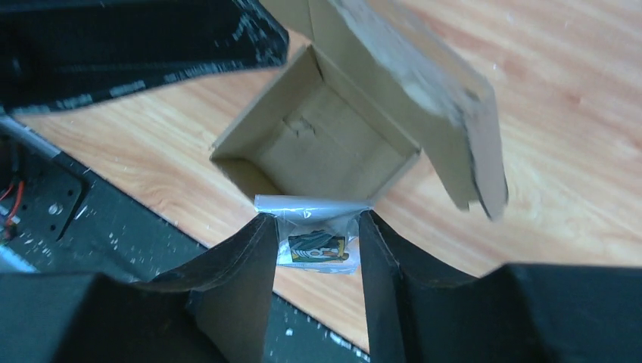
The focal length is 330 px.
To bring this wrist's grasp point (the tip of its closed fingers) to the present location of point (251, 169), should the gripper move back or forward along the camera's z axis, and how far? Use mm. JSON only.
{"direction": "forward", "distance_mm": 124}

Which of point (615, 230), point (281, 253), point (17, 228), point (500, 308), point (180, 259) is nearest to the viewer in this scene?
point (500, 308)

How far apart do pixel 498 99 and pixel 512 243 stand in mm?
114

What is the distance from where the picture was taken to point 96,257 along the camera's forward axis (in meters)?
0.318

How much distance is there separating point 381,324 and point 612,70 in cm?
28.1

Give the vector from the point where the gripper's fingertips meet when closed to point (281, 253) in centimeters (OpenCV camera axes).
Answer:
(-1.1, 1.6, 0.2)

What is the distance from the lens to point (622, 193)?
0.240 meters

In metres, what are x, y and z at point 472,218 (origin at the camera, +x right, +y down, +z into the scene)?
(0.124, 0.031, 0.260)

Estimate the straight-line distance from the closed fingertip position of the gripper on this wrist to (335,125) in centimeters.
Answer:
14.9

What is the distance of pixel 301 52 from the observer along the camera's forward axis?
22.8 cm

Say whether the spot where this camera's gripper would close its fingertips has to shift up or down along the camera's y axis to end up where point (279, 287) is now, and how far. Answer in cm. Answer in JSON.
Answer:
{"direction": "down", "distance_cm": 7.8}

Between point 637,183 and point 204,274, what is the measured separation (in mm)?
311

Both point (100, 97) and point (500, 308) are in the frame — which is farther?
point (100, 97)

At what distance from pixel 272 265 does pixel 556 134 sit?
244 millimetres

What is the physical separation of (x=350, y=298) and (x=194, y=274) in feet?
0.733

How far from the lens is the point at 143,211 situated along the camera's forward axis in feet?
1.028

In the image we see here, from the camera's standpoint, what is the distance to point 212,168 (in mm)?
302

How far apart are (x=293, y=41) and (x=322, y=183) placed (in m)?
0.128

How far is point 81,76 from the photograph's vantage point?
0.278 feet

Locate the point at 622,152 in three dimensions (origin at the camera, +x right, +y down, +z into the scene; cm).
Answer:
(22.8, -2.0, 24.1)

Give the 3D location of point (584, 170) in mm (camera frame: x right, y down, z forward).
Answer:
(204, -7, 245)

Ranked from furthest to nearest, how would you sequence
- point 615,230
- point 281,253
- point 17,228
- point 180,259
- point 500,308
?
point 17,228 → point 180,259 → point 615,230 → point 281,253 → point 500,308

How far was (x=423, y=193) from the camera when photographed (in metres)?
0.267

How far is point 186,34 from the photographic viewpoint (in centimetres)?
9.1

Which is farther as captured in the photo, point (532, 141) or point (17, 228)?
point (17, 228)

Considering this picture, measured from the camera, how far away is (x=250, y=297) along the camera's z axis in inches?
3.67

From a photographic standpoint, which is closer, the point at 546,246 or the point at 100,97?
the point at 100,97
